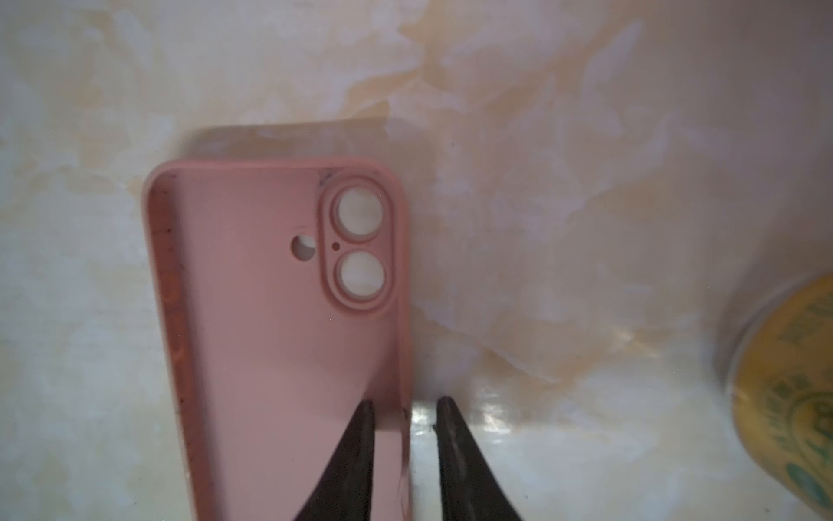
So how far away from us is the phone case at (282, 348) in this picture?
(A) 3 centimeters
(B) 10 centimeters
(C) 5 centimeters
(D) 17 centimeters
B
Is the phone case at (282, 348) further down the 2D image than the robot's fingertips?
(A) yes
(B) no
B
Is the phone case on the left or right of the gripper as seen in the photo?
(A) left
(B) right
A
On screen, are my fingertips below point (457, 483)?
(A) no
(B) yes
A
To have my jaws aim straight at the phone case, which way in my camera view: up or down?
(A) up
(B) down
A
